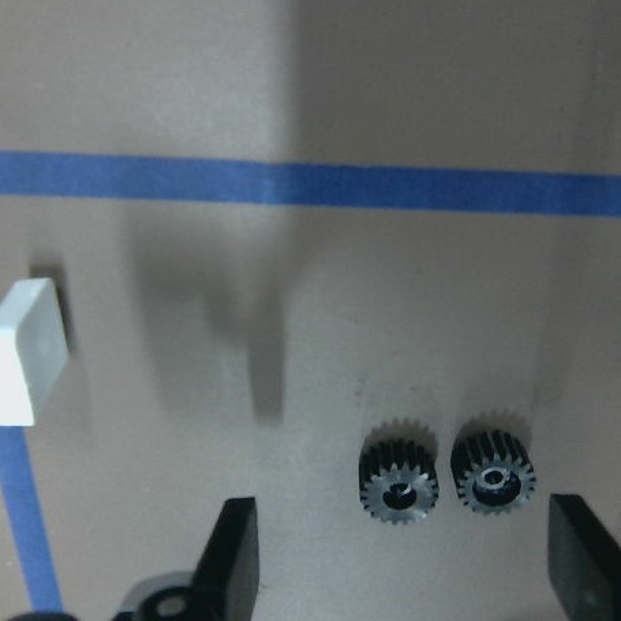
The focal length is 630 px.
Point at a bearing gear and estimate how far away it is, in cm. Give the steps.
Location: (397, 474)
Opposite edges: (398, 440), (398, 522)
Span in pixels = 522 − 440 = 82 px
True span ≈ 2.3 cm
Distance = focal length × true span / span in pixels = 630 × 2.3 / 82 = 17.7 cm
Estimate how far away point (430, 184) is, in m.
0.15
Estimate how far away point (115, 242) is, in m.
0.15
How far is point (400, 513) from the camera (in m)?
0.17
